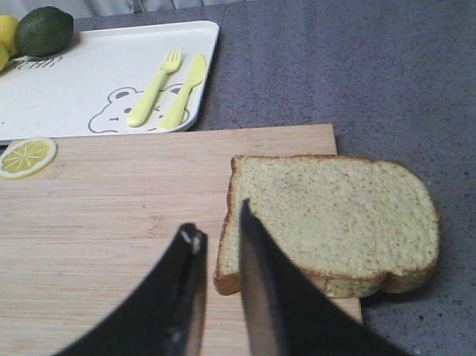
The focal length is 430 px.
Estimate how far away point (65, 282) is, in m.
0.313
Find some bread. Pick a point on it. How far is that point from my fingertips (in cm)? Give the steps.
Where the fingertips would meet: at (223, 253), depth ≈ 11.7 cm
Bread: at (353, 219), depth ≈ 29.7 cm
Forward = object depth - fingertip depth = 29.7 - 11.7 = 18.0 cm
Right of the fingertips ≈ 9.3 cm
Down from the fingertips ≈ 2.6 cm
Straight-line distance = sqrt(forward^2 + right^2 + down^2) = sqrt(18.0^2 + 9.3^2 + 2.6^2) = 20.4 cm
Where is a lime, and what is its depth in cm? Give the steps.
Location: (44, 31)
Edge pixels: (44, 7), (44, 56)
Apparent size = 56 - 7 = 49 px
Real size ≈ 6.8 cm
Depth = focal length * real size / apparent size = 430 * 6.8 / 49 = 59.7 cm
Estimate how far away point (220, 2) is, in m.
0.722
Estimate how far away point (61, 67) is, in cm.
61.7
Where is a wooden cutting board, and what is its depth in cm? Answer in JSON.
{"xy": [47, 249], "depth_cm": 34.1}
